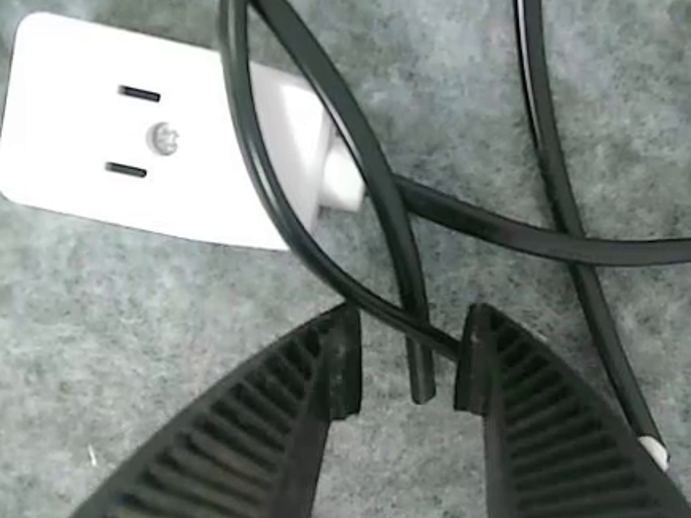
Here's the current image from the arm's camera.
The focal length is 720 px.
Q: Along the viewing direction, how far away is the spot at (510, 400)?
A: 103 mm
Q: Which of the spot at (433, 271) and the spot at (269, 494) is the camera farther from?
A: The spot at (433, 271)
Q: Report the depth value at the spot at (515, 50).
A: 128 mm
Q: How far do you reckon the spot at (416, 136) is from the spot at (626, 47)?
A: 43 mm
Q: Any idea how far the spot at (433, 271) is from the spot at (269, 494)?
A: 62 mm
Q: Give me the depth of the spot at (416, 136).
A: 132 mm
